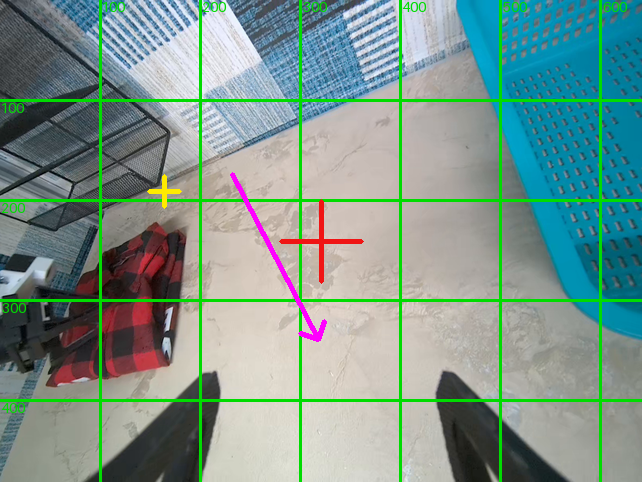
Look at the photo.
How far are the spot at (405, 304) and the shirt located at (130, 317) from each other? 40.5 centimetres
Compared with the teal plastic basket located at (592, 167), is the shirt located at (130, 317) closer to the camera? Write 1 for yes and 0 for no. 0
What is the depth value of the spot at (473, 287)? 26.9 centimetres
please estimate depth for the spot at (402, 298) 29.6 centimetres
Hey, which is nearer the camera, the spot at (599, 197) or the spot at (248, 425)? the spot at (599, 197)
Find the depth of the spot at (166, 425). 7.0 centimetres
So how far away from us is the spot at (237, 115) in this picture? 52.3 centimetres
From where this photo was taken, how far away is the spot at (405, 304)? 29.2 centimetres
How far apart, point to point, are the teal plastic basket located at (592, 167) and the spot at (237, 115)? 52.6 centimetres
